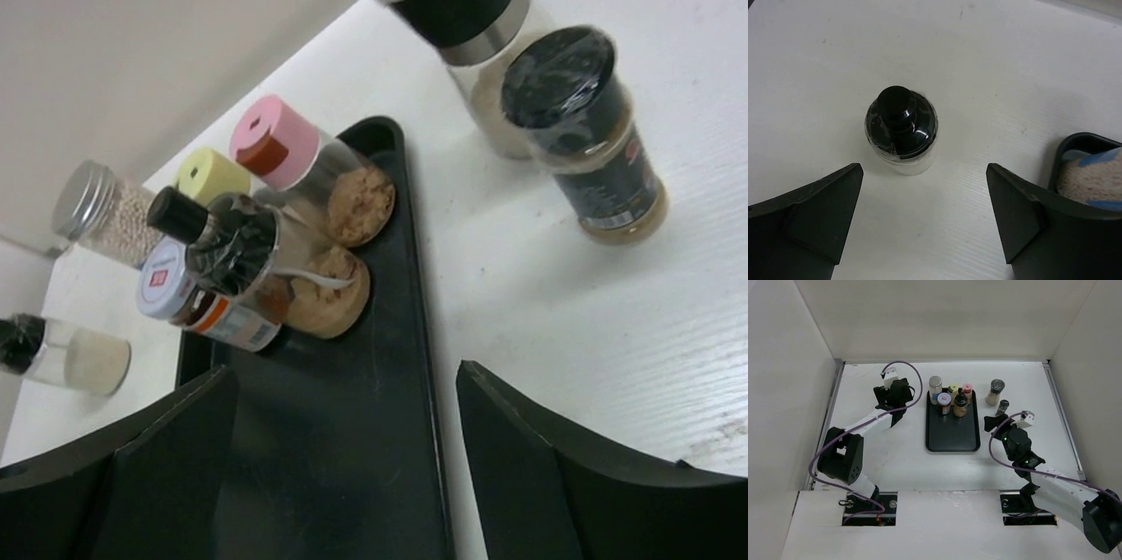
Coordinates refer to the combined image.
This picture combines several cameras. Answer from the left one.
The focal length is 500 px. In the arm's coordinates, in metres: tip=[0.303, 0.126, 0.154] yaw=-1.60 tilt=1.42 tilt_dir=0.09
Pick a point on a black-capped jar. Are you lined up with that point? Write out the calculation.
Black-capped jar: at (590, 128)
Spot straight below the gripper: (532, 452)
Offset right in the picture ≈ 0.076 m
Offset up in the picture ≈ 0.087 m
Picture right, in the arm's axes = (cos(yaw), sin(yaw)) = (cos(-1.60), sin(-1.60)) = (-0.029, -1.000)
Picture up, in the arm's axes = (-sin(yaw), cos(yaw)) = (1.000, -0.029)
Move = offset right · picture right + offset up · picture up = 0.076 · (-0.029, -1.000) + 0.087 · (1.000, -0.029) = (0.085, -0.079) m
Goal = tip + move = (0.303, 0.126) + (0.085, -0.079) = (0.388, 0.047) m
Distance to move = √(0.085² + (-0.079)²) = 0.116 m
Lined up (within 0.02 m)? 0.116 ≥ 0.02, so no
